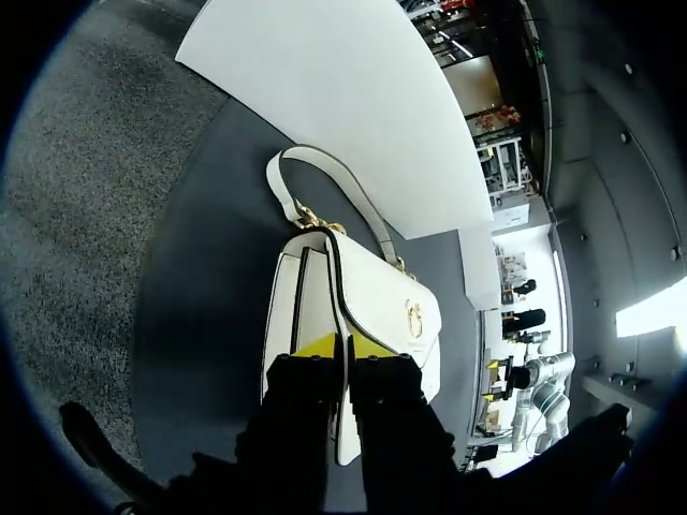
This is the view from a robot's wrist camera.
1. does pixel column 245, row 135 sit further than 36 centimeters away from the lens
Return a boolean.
False
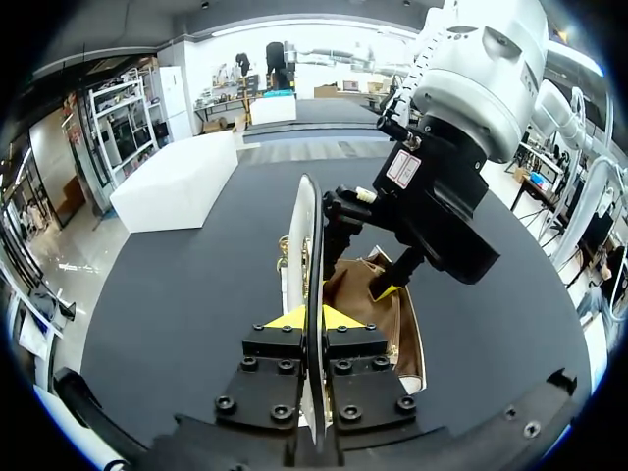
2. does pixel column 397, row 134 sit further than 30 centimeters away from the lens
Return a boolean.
False
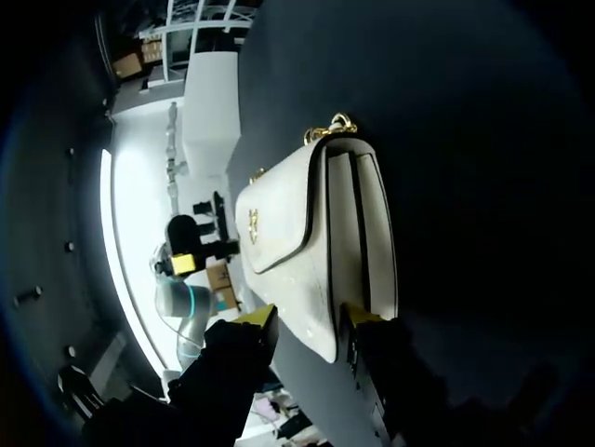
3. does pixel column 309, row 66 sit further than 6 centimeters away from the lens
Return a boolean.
True
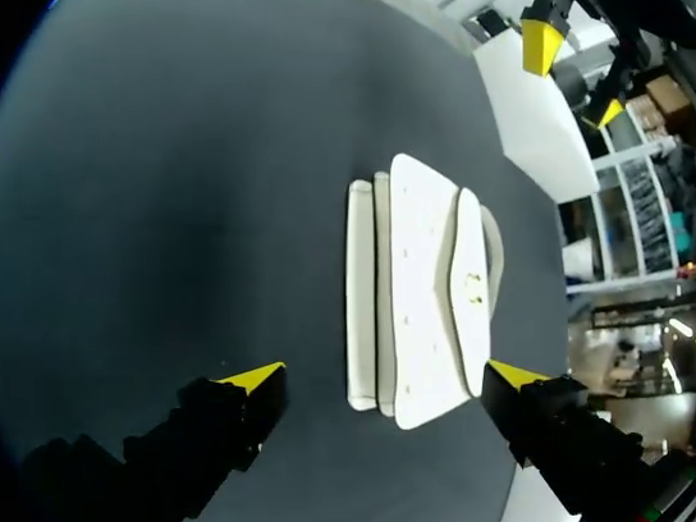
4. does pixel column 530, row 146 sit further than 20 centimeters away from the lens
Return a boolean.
True
